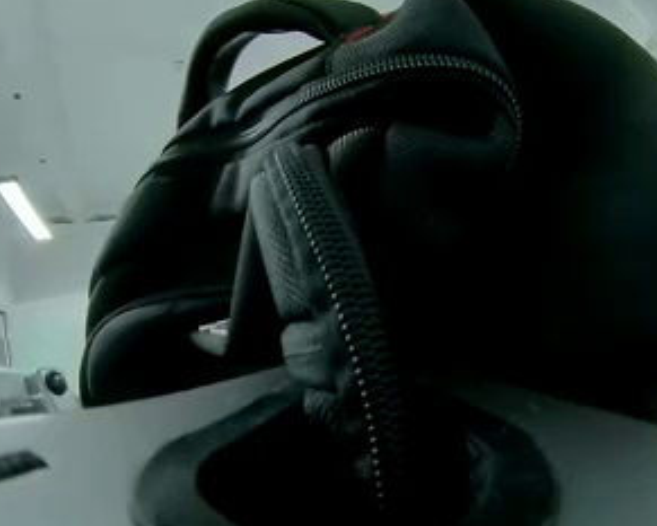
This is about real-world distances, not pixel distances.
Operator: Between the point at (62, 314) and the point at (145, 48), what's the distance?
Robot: 2.89 m
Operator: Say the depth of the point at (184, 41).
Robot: 2.11 m
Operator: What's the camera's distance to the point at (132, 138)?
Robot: 2.98 m
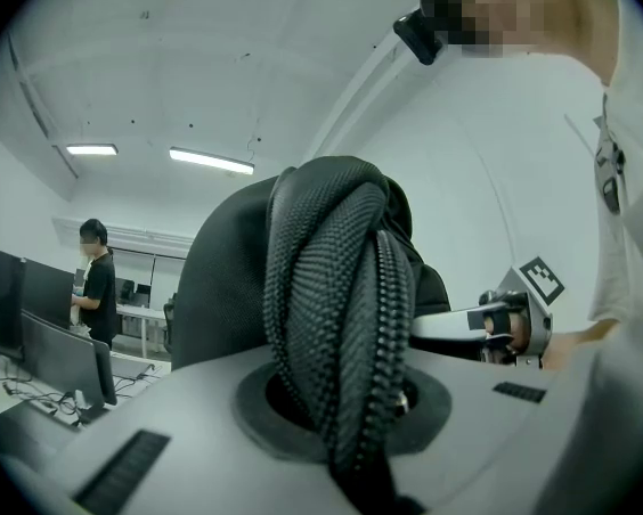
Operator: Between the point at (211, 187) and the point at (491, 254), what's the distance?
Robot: 3.84 m
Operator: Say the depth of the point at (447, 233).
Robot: 0.81 m
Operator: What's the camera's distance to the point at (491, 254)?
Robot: 0.58 m
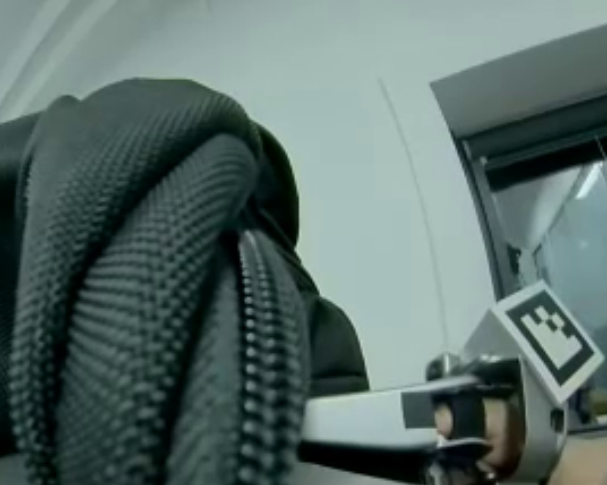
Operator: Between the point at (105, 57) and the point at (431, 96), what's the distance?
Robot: 1.79 m
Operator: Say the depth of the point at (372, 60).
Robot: 0.94 m
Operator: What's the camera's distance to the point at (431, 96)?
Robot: 0.85 m
